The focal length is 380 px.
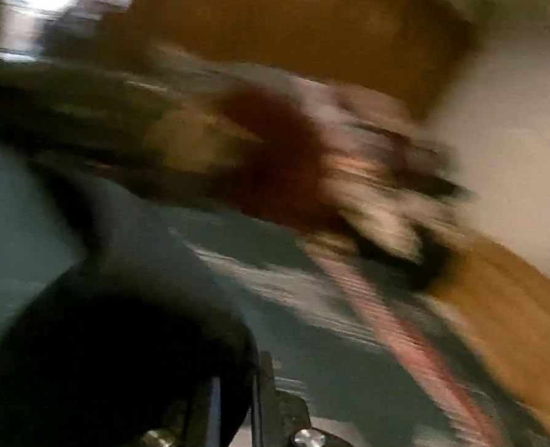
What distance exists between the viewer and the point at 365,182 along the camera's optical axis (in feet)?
5.329

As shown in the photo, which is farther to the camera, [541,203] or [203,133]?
[541,203]

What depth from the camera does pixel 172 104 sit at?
91.4 centimetres

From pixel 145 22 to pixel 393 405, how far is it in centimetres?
172.5

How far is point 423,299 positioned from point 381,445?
3.030ft

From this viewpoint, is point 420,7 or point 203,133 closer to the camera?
point 203,133

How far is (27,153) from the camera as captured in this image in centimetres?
60.7

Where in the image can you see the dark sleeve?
[118,351]

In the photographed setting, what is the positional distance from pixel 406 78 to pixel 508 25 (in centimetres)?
84.6

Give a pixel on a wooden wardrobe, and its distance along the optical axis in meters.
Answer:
[291,0], 1.623 meters

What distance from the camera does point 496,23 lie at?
1860 mm

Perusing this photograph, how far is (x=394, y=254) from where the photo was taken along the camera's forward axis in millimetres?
1463

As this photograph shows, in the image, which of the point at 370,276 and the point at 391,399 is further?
the point at 370,276

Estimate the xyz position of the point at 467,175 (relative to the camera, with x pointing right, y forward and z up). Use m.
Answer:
(0.986, 1.754, 0.271)

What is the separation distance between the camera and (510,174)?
154.6cm

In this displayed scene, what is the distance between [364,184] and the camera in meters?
1.621

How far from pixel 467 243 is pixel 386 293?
57.5 centimetres

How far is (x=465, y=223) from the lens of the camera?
158.0cm

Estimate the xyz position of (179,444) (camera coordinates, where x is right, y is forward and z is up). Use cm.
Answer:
(-2.0, 6.9, -4.7)
